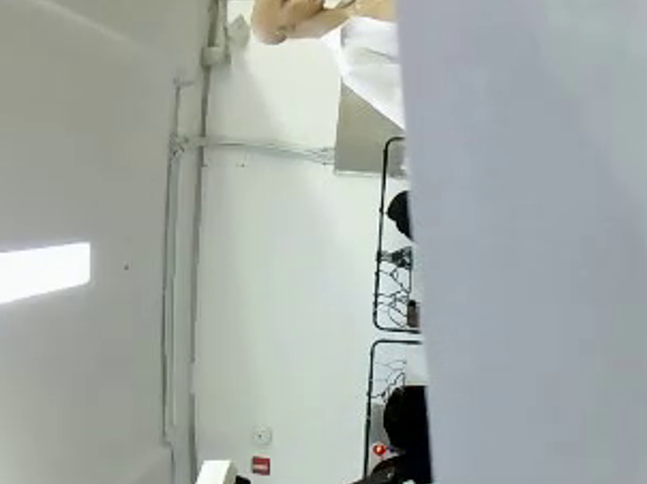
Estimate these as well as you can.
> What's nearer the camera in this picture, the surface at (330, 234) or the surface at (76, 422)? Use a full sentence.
Of the surface at (330, 234) and the surface at (76, 422), the one in front from the camera's view is the surface at (76, 422).
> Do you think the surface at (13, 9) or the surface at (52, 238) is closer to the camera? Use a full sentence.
From the camera's viewpoint, the closer of the surface at (13, 9) and the surface at (52, 238) is the surface at (13, 9).
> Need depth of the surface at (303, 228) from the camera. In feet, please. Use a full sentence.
Seen from the camera, the surface at (303, 228) lies at a depth of 15.0 ft.
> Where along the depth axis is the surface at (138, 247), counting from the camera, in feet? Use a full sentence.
Relative to the camera, the surface at (138, 247) sits at a depth of 13.2 ft.
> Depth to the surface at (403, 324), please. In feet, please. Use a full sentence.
From where the picture was taken, the surface at (403, 324) is about 14.6 ft away.
